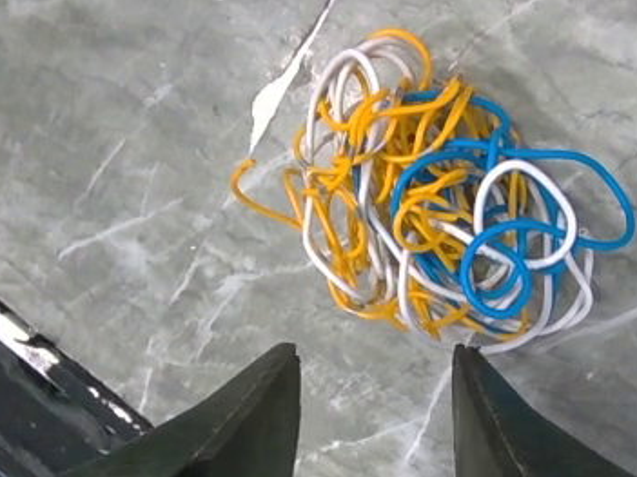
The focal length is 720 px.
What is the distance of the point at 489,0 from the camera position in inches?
6.74

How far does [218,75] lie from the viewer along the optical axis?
20.5cm

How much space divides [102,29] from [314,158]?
8.1 centimetres

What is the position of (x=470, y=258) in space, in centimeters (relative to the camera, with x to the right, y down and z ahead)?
(3.1, 0.4, 14.1)

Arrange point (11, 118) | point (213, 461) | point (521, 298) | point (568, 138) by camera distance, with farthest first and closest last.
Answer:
point (11, 118) → point (568, 138) → point (521, 298) → point (213, 461)

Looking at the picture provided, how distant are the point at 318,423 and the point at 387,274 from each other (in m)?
0.08

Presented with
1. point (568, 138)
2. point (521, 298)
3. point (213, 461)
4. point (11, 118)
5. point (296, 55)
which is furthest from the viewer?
point (11, 118)

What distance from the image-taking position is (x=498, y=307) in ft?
0.50

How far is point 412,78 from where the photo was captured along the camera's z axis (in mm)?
167

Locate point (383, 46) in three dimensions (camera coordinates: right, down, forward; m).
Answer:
(0.016, -0.047, 0.177)

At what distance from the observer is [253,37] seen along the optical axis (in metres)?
0.20

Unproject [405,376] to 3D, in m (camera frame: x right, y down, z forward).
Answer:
(0.025, 0.040, 0.202)

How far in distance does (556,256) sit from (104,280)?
5.92 inches

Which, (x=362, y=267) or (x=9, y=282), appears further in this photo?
(x=9, y=282)

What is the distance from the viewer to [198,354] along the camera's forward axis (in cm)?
22.9

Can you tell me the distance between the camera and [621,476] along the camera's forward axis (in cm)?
7.7

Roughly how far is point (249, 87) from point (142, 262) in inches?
2.63

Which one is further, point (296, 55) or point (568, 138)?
point (296, 55)

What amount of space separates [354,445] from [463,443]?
0.10 m

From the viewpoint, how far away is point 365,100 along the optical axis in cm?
15.0

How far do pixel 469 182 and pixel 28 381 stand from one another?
0.18 m

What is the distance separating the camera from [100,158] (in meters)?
0.23

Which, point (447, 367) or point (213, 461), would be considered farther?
point (447, 367)
